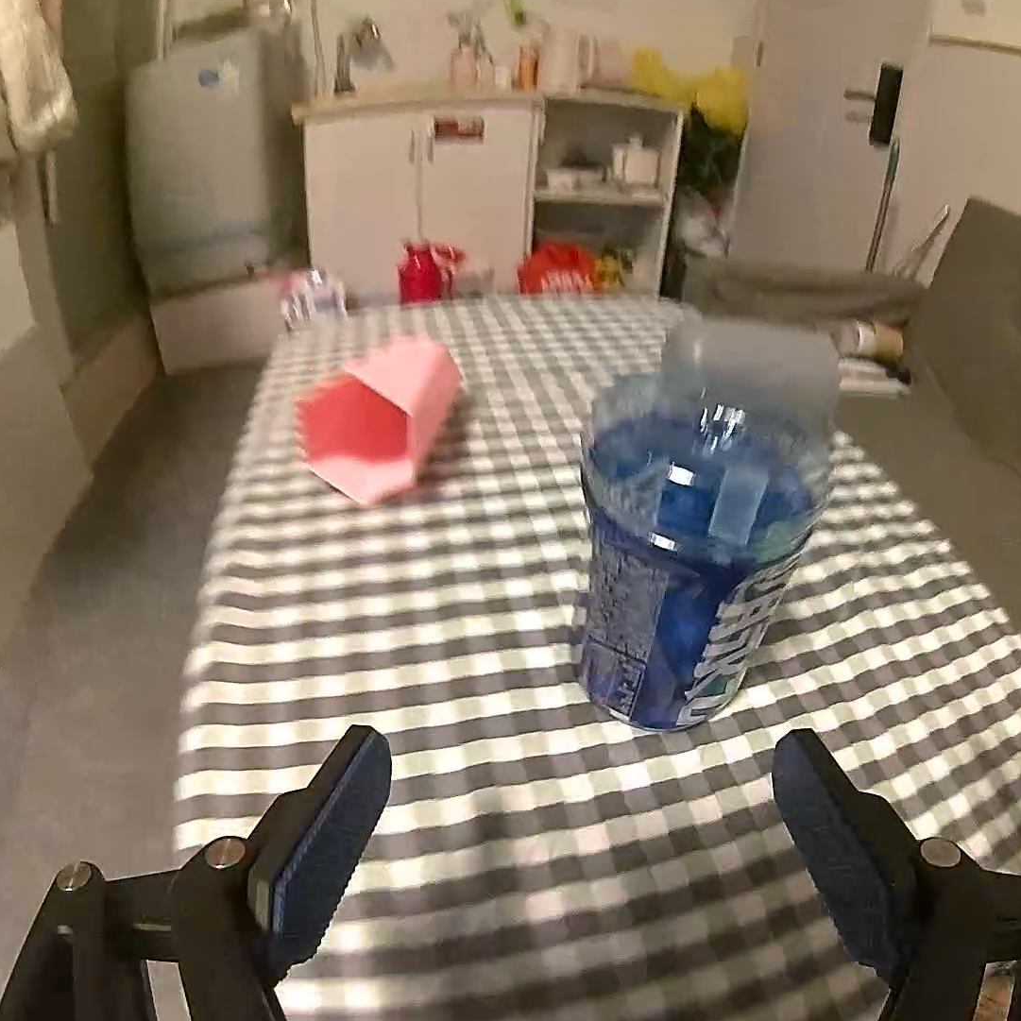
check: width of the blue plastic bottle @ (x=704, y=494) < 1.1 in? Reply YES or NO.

NO

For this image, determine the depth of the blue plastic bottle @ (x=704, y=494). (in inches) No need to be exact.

It's about 6 in away.

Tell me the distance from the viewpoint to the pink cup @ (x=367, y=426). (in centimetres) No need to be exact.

Roughly 28 cm from the viewpoint.

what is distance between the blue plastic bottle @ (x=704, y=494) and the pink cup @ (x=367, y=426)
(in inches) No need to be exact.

~8 in

